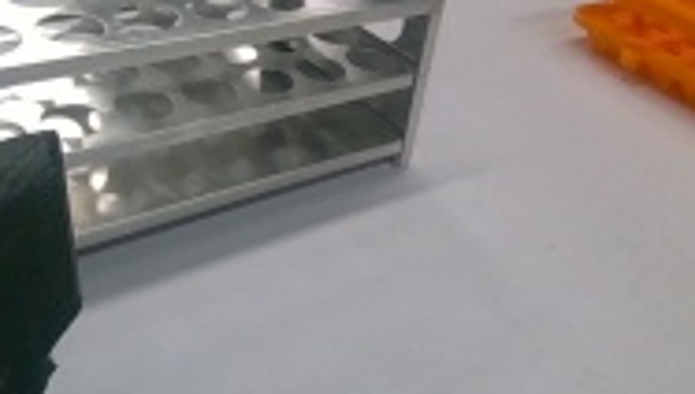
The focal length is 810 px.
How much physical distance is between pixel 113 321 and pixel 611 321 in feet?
0.53

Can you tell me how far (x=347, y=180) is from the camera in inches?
12.52

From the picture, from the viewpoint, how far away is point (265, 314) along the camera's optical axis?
0.826 ft

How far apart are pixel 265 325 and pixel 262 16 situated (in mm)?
95

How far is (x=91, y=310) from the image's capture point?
9.56 inches

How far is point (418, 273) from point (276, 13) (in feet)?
0.33

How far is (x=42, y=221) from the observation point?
8.3 cm

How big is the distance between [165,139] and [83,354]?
0.07 metres

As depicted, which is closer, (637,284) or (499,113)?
(637,284)

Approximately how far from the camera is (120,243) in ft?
0.88

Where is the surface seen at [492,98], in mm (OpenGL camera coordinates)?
(72, 49, -396)

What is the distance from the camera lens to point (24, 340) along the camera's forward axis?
3.15 inches

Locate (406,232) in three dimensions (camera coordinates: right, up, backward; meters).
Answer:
(0.022, -0.013, -0.297)

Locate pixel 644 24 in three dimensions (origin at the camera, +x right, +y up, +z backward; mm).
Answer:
(167, 97, -441)

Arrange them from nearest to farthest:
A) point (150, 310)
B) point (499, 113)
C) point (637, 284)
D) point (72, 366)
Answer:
point (72, 366) → point (150, 310) → point (637, 284) → point (499, 113)

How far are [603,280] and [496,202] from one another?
0.05 m

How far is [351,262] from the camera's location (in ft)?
0.91

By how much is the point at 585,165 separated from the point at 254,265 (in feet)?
0.54

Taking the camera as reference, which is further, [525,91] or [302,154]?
[525,91]

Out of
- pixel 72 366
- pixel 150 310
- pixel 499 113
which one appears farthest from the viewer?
pixel 499 113

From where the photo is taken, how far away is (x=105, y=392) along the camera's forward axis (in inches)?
8.64

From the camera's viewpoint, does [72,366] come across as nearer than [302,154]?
Yes

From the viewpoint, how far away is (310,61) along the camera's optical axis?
0.947 ft
